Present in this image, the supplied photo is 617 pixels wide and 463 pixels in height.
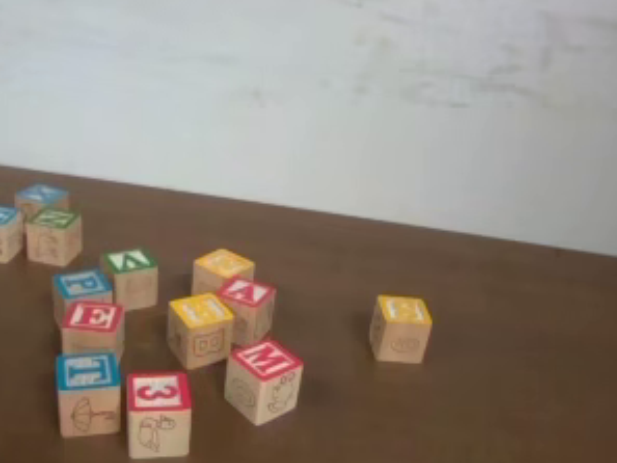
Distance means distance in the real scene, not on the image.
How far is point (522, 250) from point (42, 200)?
16.22 inches

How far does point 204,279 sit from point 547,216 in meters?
0.34

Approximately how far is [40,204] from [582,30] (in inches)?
17.18

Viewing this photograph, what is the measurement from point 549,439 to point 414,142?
289 millimetres

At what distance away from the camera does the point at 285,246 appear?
21.97 inches

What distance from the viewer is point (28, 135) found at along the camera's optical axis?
0.62m

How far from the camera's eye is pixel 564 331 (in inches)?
19.73

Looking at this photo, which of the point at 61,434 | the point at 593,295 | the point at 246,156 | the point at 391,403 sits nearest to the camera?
the point at 61,434

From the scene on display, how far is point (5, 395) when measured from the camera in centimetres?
34.6

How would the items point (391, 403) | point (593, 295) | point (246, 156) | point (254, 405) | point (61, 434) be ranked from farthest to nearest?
point (246, 156)
point (593, 295)
point (391, 403)
point (254, 405)
point (61, 434)

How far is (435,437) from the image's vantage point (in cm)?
37.4

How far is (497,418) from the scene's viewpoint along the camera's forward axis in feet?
1.31

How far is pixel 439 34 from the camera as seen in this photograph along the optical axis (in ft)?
1.83

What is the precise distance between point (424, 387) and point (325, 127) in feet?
0.87

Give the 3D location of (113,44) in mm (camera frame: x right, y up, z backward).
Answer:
(-168, 160, -576)

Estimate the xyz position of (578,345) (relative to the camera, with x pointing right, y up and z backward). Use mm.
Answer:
(188, -81, -486)

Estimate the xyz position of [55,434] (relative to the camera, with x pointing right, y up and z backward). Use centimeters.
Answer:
(-12.9, -10.4, -32.7)

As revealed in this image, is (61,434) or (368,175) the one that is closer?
(61,434)

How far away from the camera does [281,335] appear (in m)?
0.44

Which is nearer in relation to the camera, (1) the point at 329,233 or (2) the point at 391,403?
(2) the point at 391,403

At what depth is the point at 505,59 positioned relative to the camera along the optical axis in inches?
22.25

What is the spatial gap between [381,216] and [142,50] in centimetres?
25.7

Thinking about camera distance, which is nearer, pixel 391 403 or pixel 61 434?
pixel 61 434
